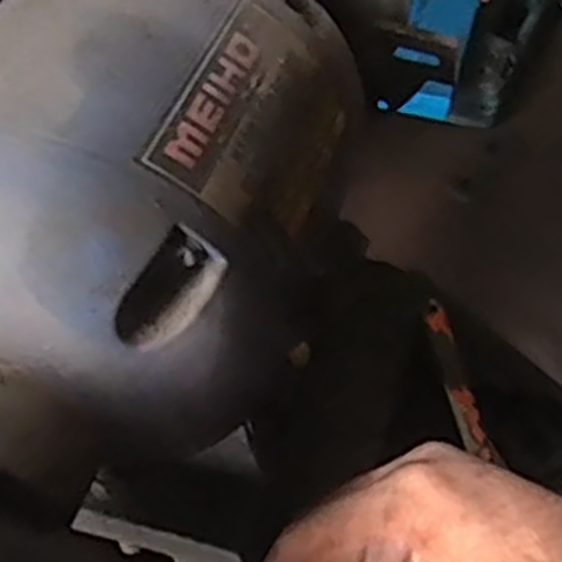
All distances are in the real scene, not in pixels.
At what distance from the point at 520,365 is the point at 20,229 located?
0.298 metres

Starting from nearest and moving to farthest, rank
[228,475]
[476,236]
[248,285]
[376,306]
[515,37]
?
1. [248,285]
2. [228,475]
3. [376,306]
4. [476,236]
5. [515,37]

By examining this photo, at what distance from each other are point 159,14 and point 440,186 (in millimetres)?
582

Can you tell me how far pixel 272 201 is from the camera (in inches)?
10.44

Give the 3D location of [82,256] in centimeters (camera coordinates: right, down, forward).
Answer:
(-5.0, -0.7, 23.1)

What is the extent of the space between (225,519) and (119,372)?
140mm

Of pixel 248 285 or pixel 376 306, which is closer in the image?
pixel 248 285

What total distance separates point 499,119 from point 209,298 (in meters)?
0.680

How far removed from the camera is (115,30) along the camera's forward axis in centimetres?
26.0

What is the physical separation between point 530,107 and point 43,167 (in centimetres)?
74.3

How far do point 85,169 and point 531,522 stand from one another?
16.2cm

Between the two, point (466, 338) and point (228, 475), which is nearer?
point (228, 475)

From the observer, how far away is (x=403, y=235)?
782mm

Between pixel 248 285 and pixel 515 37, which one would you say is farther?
pixel 515 37

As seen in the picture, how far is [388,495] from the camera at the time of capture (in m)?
0.264

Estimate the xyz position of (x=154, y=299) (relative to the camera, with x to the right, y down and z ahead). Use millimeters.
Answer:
(-34, 5, 248)

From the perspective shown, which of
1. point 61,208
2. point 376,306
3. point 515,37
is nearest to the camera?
point 61,208

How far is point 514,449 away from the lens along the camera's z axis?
458 millimetres

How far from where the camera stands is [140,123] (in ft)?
0.803

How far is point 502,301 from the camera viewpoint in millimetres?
750

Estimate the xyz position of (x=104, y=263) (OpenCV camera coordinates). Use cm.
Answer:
(-4.5, -0.5, 23.2)

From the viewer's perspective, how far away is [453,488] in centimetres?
26.2

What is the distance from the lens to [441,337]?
0.441 meters
